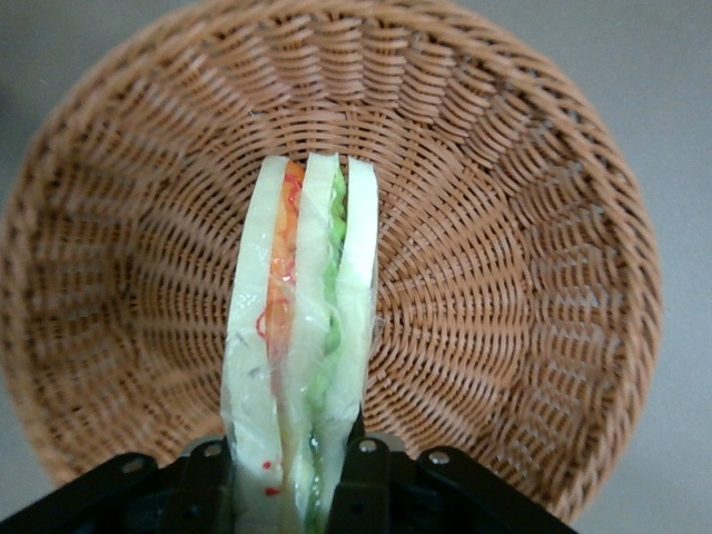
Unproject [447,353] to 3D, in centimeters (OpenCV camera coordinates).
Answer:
(4.7, 4.3, 22.9)

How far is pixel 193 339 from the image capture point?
0.233 metres

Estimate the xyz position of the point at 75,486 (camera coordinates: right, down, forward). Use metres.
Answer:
(-0.066, 0.050, 0.100)

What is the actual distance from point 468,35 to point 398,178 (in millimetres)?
71

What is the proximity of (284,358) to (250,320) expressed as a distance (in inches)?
0.59

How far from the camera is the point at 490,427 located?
0.786ft

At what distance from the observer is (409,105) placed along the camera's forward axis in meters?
0.204

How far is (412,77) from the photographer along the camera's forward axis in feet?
0.623

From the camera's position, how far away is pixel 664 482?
10.28 inches

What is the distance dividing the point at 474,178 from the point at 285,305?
131mm

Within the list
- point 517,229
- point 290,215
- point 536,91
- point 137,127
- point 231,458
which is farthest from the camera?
point 517,229

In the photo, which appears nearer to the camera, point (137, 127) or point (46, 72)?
point (137, 127)

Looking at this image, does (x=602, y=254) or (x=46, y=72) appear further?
(x=46, y=72)

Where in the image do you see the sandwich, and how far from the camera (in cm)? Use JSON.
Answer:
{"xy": [302, 335], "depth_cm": 12.9}

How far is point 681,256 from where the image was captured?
0.239 meters

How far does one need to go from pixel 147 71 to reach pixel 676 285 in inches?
11.29

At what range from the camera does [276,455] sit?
12.0 centimetres

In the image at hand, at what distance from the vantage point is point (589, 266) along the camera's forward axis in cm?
19.6
